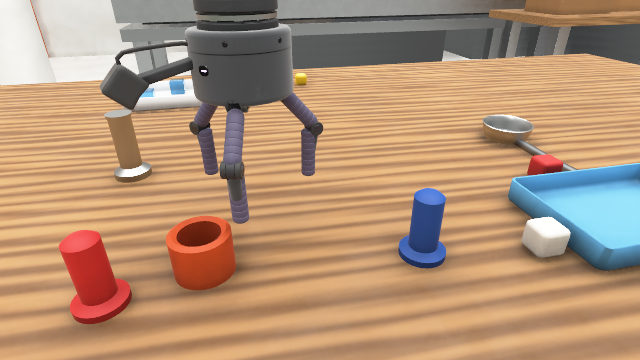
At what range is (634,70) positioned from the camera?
39.52 inches

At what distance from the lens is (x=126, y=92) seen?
27.3 centimetres

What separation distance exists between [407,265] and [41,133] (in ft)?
2.051

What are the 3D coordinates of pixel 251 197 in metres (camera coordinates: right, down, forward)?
(-0.079, 0.020, 0.443)

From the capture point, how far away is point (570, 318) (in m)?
0.285

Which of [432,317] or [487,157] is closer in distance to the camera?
[432,317]

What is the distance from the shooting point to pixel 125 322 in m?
0.284

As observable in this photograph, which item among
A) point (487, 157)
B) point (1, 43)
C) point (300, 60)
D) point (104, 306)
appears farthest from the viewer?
point (300, 60)

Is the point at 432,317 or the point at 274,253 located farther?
the point at 274,253

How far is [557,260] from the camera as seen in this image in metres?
0.342

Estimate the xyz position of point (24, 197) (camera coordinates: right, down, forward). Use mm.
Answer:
(-343, 20, 446)

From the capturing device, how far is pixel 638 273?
1.072 feet

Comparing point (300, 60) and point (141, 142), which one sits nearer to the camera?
point (141, 142)

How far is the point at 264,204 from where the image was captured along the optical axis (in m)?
0.429

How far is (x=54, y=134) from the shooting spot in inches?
24.56

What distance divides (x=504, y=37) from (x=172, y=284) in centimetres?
318.6

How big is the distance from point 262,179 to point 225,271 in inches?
7.11

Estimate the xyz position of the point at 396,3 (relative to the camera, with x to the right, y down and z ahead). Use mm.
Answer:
(554, -1279, 2782)

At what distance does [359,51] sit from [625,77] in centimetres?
314.4

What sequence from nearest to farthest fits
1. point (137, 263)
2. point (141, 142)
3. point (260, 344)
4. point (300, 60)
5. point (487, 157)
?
point (260, 344)
point (137, 263)
point (487, 157)
point (141, 142)
point (300, 60)

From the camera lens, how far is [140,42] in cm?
261.8

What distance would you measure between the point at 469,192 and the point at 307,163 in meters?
0.201

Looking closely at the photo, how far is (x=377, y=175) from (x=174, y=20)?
8.223 ft
